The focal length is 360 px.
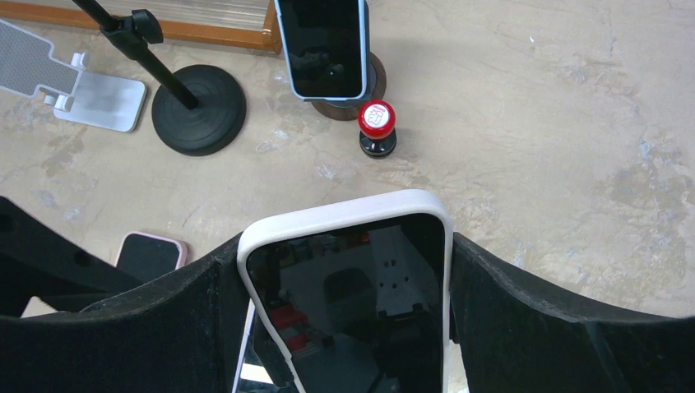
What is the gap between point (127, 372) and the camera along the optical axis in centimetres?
6.3

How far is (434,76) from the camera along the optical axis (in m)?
0.414

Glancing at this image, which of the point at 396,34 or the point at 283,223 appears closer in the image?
the point at 283,223

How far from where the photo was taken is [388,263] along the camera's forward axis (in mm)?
123

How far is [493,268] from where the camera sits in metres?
0.099

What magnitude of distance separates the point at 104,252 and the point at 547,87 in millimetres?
540

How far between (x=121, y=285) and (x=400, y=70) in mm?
356

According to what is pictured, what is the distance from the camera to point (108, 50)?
46.5cm

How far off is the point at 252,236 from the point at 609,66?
45.9cm

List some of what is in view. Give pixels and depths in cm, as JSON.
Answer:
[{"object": "red knob", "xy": [377, 122], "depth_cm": 33.1}, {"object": "phone", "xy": [353, 312], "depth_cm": 13.4}]

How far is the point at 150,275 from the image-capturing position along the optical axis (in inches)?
15.40

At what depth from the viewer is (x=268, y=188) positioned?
408 millimetres

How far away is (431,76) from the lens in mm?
414

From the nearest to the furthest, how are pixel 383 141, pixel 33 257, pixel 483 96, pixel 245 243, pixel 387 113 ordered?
pixel 245 243 → pixel 33 257 → pixel 387 113 → pixel 383 141 → pixel 483 96

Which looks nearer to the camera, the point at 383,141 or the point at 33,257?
the point at 33,257

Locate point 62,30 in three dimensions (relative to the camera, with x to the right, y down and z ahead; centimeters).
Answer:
(-37.5, -22.0, 47.7)

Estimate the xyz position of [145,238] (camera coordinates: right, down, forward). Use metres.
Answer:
(-0.224, 0.047, 0.399)

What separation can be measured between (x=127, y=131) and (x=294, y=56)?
241 mm
